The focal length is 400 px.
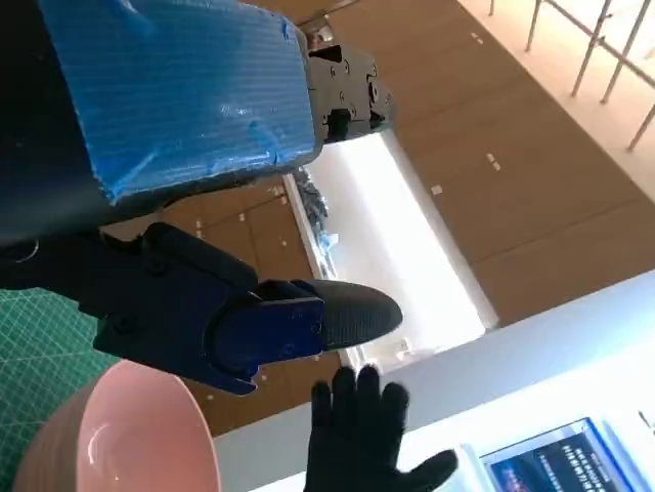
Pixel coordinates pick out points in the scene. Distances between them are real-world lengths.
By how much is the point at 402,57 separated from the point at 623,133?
143.5cm

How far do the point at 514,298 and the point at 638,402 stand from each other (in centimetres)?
82.4

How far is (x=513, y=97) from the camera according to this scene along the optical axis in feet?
7.494

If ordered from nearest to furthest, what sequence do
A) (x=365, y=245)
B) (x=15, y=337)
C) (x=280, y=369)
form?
1. (x=15, y=337)
2. (x=280, y=369)
3. (x=365, y=245)

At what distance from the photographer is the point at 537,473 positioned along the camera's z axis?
90.2cm

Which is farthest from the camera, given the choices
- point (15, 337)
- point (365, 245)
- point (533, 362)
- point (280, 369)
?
point (365, 245)

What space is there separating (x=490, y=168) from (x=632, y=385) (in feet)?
4.523

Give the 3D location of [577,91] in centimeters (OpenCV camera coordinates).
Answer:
(163.0, -101.5, 257.6)

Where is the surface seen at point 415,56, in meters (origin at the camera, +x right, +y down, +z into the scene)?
(0.599, -1.290, 2.691)

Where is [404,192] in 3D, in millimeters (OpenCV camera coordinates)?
(455, -326, 2329)

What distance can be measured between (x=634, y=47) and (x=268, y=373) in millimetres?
2986

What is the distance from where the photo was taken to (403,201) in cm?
229.2

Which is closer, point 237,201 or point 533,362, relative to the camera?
point 533,362

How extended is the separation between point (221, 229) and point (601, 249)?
184.7 centimetres

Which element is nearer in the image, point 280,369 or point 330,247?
point 280,369

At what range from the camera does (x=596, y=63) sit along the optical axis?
264.4 cm

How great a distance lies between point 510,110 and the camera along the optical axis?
7.369ft

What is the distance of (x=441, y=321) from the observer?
1896mm

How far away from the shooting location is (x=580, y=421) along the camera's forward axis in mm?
923

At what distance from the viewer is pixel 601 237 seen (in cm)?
174.7

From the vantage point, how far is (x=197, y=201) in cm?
239.4

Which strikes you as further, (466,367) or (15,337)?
(466,367)

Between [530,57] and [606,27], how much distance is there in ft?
1.508
